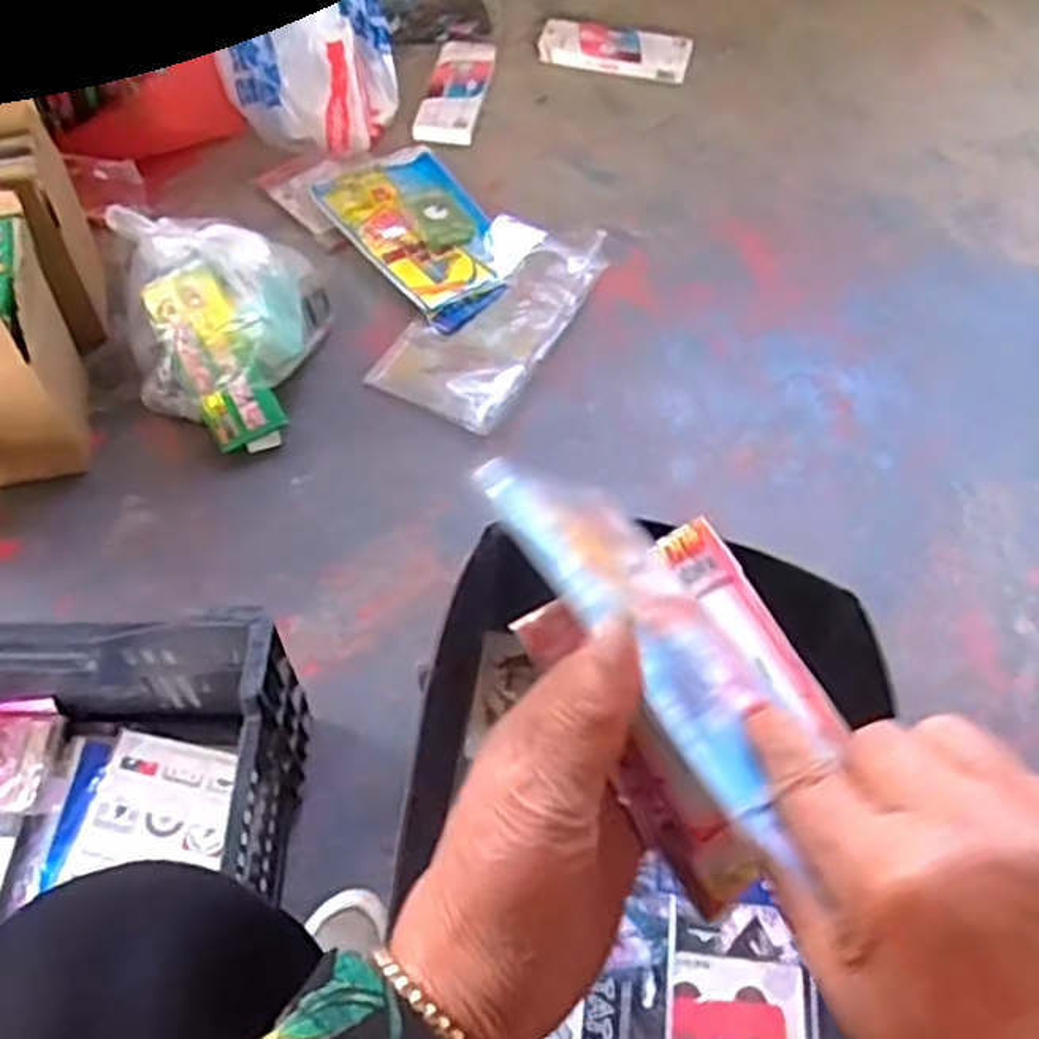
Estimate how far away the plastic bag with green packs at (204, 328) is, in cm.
98.9
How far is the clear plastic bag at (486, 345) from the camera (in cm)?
110.3
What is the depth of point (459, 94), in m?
1.34
